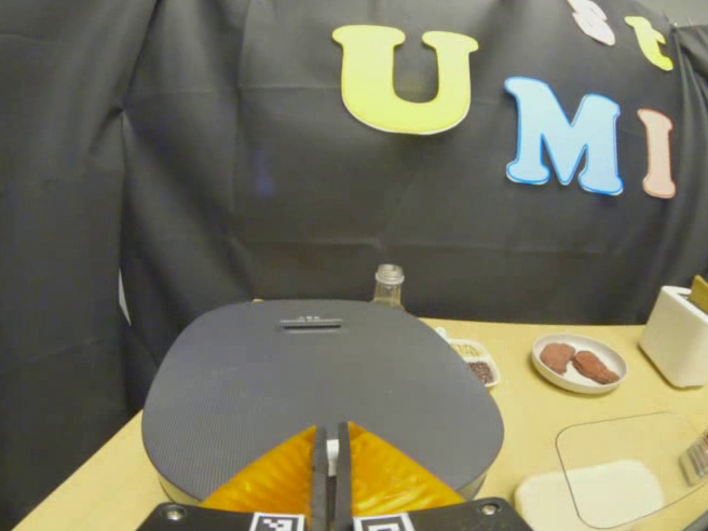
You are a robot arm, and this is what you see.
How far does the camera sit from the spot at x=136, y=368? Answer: roughly 80.4 cm
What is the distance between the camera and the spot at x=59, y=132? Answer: roughly 48.7 cm
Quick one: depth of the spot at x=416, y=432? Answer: roughly 16.3 cm
